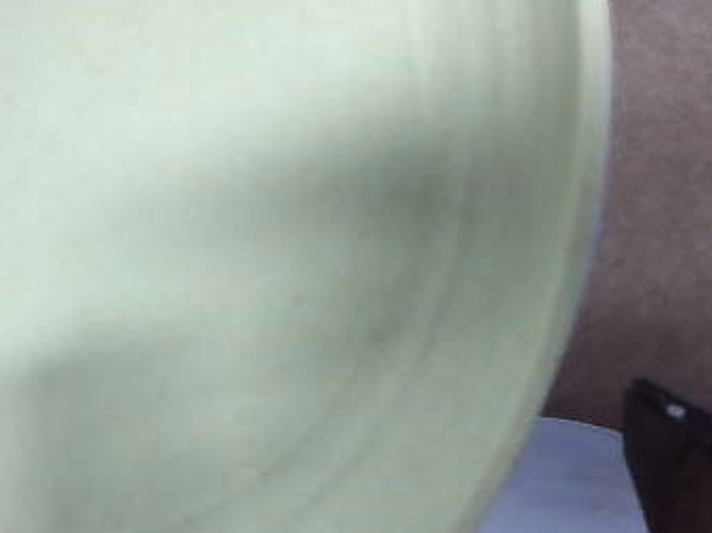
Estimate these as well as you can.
### The plate located at (133, 82): still ahead of the fingertips after they advance 20 millimetres in the direction they face? Yes or no?
Yes.

### What left-right shift would put the TCP in line with the plate located at (133, 82)?
Left: 29 millimetres.

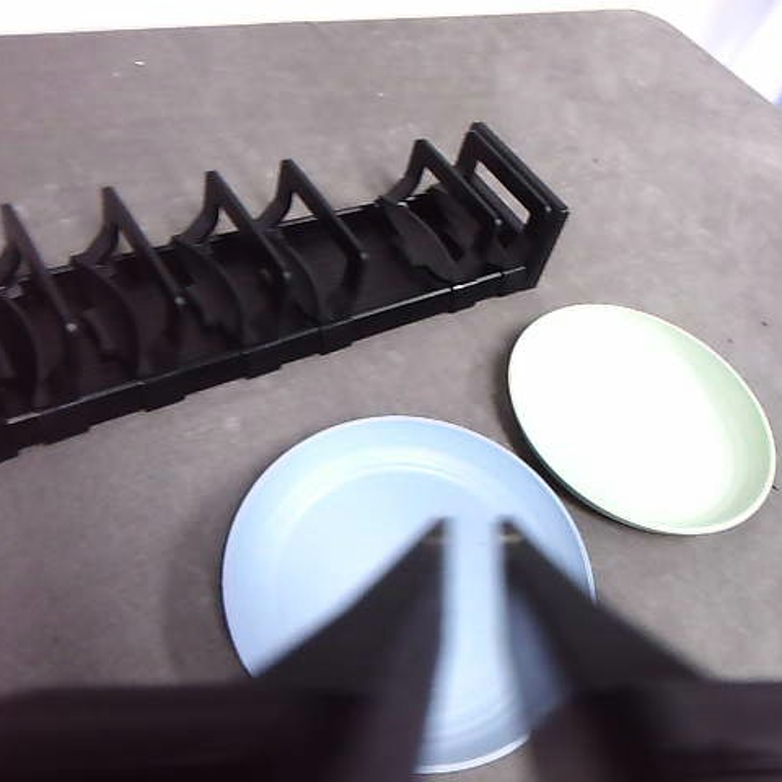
### The rack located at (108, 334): still ahead of the fingertips after they advance 770 millimetres in the direction they face? Yes or no?
No.

### What left-right shift would put the TCP in line with the rack?
Left: 218 millimetres.

